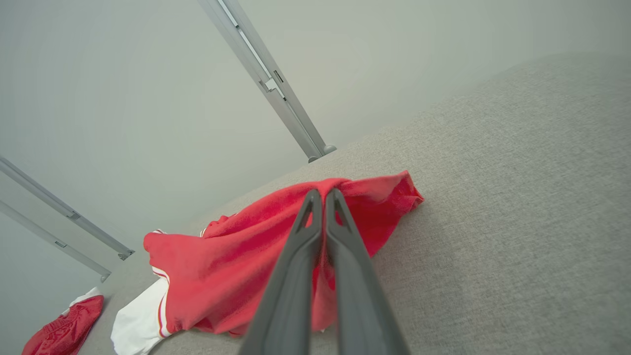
how far away is pixel column 574, row 96 from the camera in this shot
(in cm) Leave out the unit.
Answer:
24
camera to pixel column 530, row 44 distance pls
(in cm) Leave out the unit.
Answer:
58
Pixel column 70, row 107 — depth? (in cm) Leave out the unit.
Answer:
72
Is pixel column 179, row 140 less than 50 centimetres from the camera?
Answer:
no
Pixel column 136, row 188 closer than 40 centimetres to the lens?
Answer:
no
